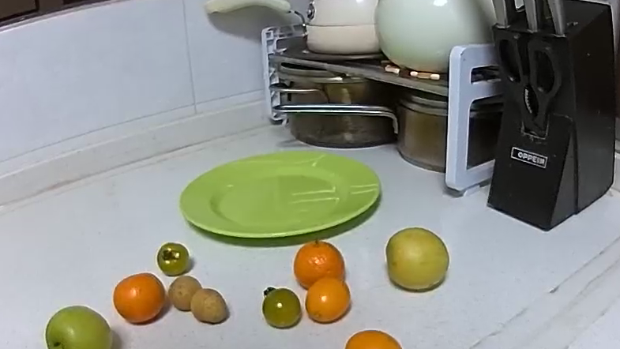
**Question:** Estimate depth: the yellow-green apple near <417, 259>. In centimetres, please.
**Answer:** It's about 36.5 cm away.

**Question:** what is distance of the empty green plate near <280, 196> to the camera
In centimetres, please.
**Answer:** Roughly 54.6 cm.

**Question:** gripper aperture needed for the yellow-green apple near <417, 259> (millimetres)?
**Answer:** I'd estimate 50 mm.

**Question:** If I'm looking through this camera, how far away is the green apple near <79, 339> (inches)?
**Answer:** 11.5 in or so.

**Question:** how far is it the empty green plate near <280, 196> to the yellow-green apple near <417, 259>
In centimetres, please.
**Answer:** 22.9 cm or so.

